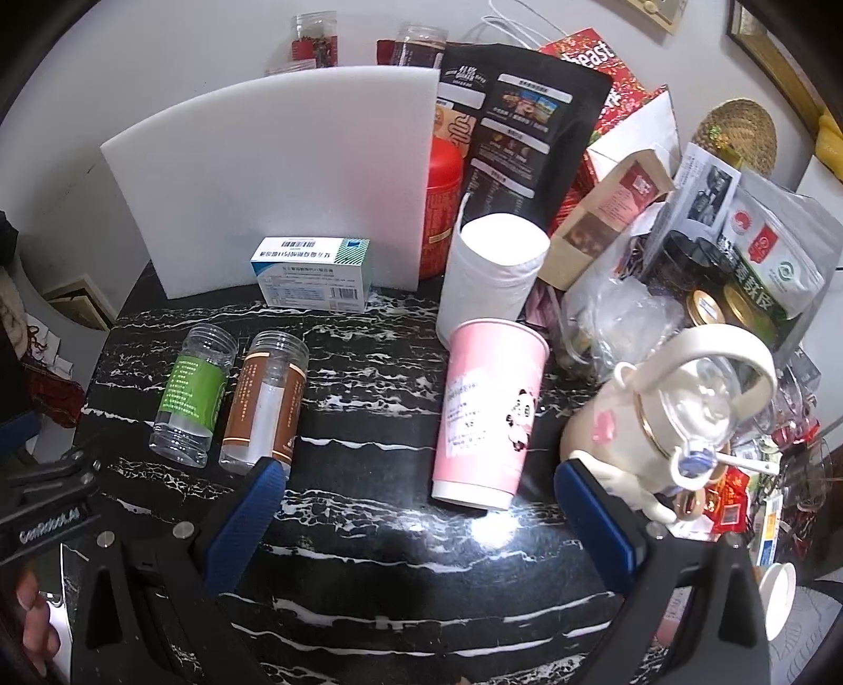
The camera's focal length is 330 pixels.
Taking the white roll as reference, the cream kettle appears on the right side in the photo.
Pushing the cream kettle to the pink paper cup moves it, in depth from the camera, farther
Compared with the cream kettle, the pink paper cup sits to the left in the photo.
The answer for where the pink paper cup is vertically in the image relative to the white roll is down.
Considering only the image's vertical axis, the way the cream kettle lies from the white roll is down.
